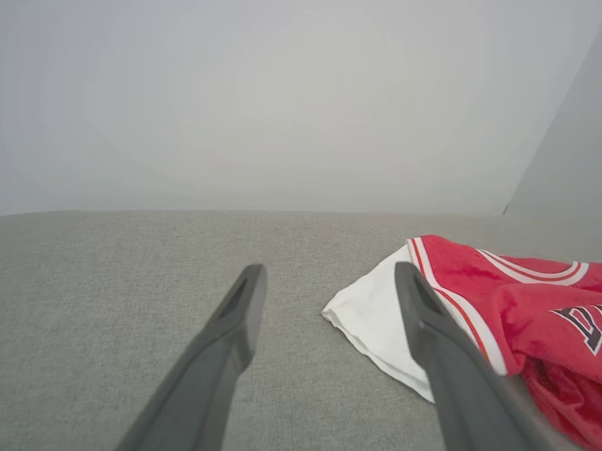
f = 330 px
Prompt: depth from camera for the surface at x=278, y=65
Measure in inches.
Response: ~19.2in.

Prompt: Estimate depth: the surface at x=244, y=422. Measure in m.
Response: ~0.211m.

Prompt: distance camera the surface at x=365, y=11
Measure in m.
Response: ~0.461m.

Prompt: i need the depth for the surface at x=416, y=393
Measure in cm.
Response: ~22.9cm.

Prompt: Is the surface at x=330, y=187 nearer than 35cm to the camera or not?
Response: No.

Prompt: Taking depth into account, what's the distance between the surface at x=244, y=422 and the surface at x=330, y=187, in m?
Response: ~0.471m.

